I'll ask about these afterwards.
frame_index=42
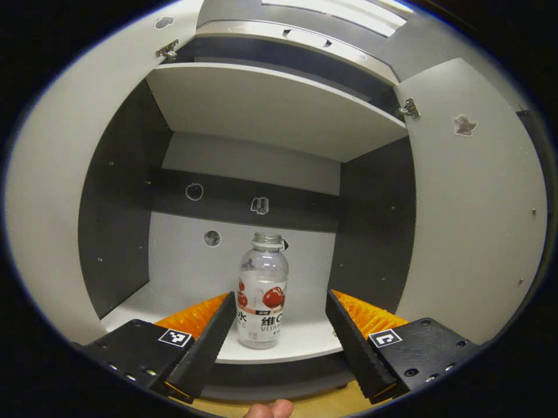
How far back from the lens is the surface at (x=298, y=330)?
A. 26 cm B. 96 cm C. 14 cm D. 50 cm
A
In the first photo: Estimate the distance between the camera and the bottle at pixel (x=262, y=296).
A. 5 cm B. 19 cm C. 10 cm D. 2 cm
B
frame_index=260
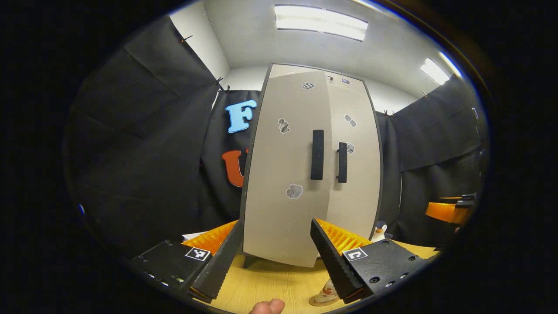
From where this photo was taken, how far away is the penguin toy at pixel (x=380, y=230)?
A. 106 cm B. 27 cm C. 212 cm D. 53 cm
D
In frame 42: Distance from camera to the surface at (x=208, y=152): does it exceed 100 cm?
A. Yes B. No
B
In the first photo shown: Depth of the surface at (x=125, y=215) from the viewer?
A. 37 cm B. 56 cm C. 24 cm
C
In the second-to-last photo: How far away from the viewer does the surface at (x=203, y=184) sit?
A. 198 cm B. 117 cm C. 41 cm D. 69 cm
C
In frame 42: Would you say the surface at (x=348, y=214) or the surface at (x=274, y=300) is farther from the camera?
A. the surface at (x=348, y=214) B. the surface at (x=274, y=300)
A
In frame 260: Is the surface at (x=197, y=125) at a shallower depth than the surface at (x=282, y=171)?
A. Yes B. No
B
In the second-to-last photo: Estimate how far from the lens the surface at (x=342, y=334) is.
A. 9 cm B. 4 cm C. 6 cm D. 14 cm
A
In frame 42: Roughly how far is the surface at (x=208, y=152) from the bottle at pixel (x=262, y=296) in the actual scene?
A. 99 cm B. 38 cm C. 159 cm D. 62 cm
B
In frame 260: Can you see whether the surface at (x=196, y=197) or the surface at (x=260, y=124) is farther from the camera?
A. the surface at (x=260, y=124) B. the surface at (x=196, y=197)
B
